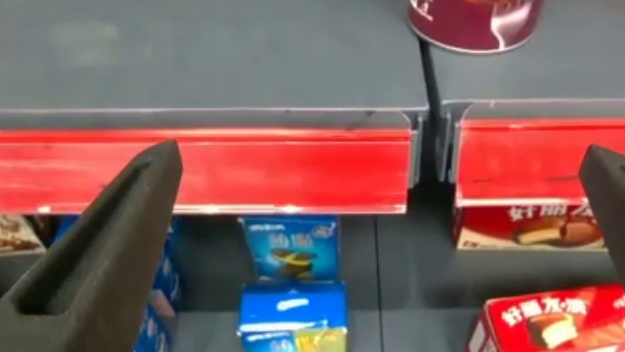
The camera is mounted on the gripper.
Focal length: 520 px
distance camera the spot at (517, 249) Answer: Roughly 648 millimetres
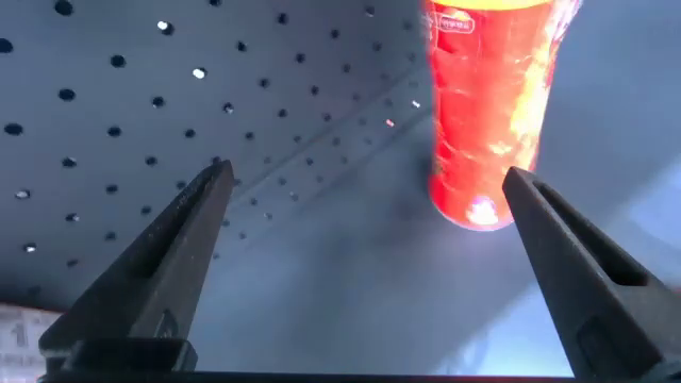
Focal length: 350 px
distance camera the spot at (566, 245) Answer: Roughly 91 millimetres
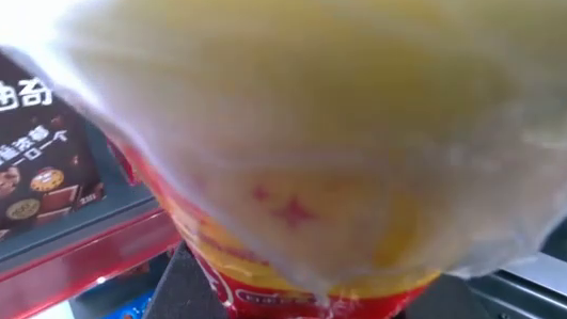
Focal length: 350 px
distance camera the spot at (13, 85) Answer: Roughly 168 millimetres
